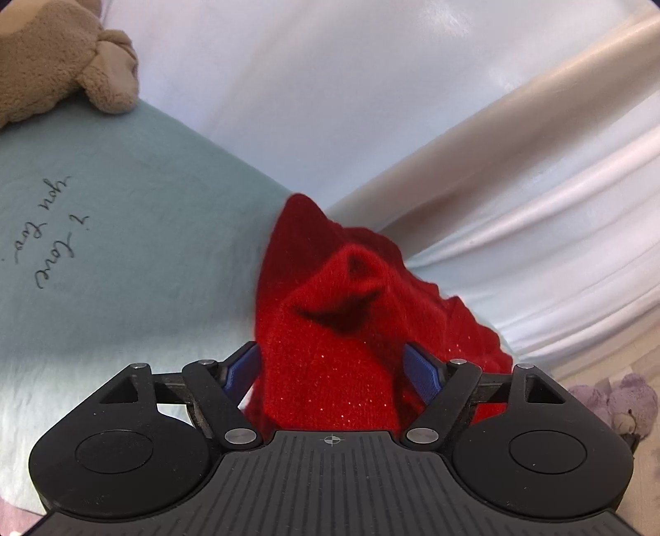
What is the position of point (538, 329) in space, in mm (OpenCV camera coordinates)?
(466, 127, 571)

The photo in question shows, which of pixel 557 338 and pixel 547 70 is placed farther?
pixel 557 338

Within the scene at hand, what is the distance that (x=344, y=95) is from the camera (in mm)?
258

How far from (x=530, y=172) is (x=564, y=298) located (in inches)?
12.90

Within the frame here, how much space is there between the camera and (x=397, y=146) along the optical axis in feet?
0.965

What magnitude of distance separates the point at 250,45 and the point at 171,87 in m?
0.101

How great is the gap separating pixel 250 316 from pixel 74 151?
7.59 inches

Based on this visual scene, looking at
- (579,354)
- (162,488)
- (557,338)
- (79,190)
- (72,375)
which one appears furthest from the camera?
(579,354)

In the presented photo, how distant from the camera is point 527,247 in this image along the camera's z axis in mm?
397

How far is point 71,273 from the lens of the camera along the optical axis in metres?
0.138

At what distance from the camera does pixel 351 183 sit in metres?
0.339

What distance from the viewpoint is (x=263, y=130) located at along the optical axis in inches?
11.58

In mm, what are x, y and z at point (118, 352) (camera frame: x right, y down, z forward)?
(-117, 45, 141)

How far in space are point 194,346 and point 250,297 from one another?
60 millimetres

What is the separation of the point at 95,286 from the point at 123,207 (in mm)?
64

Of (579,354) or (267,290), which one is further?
(579,354)

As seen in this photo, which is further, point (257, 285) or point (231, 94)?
point (231, 94)

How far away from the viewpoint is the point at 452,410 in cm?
6.9

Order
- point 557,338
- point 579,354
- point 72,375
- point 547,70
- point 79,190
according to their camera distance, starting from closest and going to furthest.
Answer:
point 72,375 < point 79,190 < point 547,70 < point 557,338 < point 579,354

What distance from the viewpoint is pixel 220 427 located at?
0.208 feet

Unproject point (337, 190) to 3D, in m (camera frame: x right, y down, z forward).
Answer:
(0.010, -0.093, 0.348)

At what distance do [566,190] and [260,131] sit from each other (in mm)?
372

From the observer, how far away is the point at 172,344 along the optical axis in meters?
0.166
